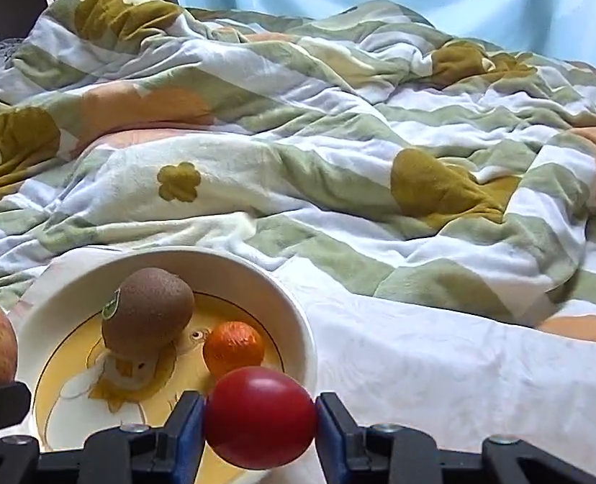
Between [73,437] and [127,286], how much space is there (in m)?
0.099

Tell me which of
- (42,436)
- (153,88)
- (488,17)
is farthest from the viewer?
(488,17)

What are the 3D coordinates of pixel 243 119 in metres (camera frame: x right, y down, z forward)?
(-0.089, -0.207, 0.883)

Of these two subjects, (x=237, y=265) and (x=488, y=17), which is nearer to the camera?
(x=237, y=265)

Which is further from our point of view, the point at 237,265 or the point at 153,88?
the point at 153,88

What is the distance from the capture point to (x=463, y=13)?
4.267 feet

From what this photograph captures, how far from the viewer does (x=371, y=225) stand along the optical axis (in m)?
0.700

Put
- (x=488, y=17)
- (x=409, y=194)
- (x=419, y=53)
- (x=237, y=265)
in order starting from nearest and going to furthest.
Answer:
(x=237, y=265)
(x=409, y=194)
(x=419, y=53)
(x=488, y=17)

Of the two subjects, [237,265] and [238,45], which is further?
[238,45]

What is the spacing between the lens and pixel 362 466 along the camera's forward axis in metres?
0.097

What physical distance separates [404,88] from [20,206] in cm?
72.7

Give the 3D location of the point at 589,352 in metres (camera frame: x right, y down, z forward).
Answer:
(0.201, 0.072, 0.325)

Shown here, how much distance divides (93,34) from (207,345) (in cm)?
91.7

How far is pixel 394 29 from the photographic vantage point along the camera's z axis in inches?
42.65

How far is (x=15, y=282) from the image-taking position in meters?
0.658

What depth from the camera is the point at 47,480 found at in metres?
0.082

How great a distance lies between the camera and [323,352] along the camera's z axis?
0.331m

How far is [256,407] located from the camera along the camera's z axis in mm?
128

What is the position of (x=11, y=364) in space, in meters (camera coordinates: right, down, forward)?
(-0.119, 0.050, 0.197)

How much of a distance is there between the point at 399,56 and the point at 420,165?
409 mm

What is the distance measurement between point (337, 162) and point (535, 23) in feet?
2.998

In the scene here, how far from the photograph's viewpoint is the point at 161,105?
33.98 inches

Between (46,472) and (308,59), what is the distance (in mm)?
898
